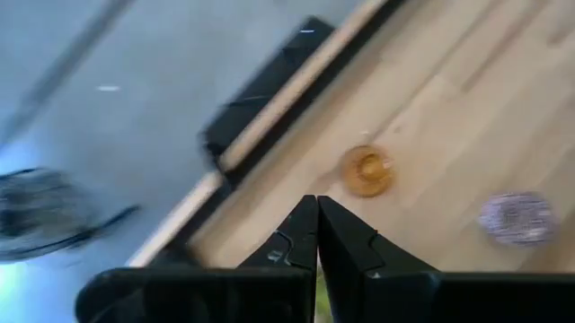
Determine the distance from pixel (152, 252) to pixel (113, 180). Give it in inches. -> Close to 47.7 in.
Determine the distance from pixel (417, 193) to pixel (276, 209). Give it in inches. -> Close to 7.3 in.
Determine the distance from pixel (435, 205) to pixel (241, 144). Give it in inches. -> Close to 10.5 in.
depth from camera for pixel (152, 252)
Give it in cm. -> Roughly 39.9 cm.
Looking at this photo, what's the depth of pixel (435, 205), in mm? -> 368 mm from the camera.
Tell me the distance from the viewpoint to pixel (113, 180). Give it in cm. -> Its depth is about 140.8 cm.
